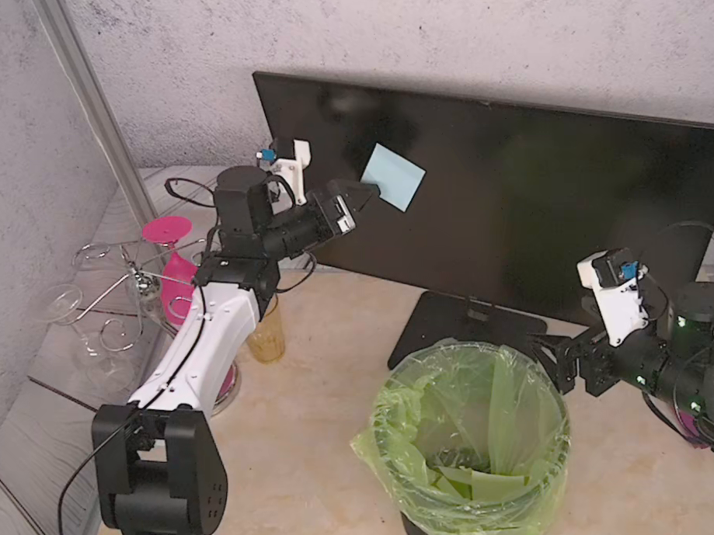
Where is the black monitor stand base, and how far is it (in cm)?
(437, 317), 114.0 cm
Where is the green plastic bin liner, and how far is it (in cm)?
(468, 442), 87.6 cm
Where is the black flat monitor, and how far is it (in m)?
(489, 210), 1.085 m
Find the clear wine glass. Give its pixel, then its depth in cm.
(59, 306), 80.8 cm
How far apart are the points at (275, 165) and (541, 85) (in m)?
0.471
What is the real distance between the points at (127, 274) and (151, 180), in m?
0.365
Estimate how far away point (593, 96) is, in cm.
98.3
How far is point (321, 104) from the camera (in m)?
0.849
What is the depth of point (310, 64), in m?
0.941
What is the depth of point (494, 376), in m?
0.782
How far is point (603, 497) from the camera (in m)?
0.921
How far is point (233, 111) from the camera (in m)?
0.998
